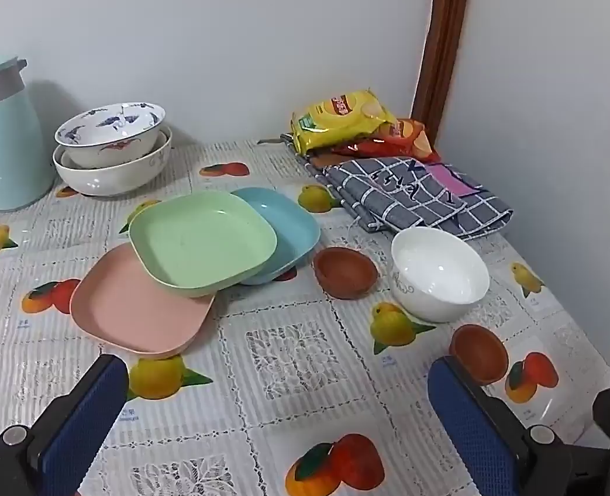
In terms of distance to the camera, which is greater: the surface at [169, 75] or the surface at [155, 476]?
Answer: surface at [169, 75]
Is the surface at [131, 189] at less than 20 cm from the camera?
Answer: no
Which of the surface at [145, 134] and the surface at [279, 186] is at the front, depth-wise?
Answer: surface at [145, 134]
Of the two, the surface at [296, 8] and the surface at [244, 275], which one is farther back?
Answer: surface at [296, 8]
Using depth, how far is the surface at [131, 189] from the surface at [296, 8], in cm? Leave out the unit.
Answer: 44.8
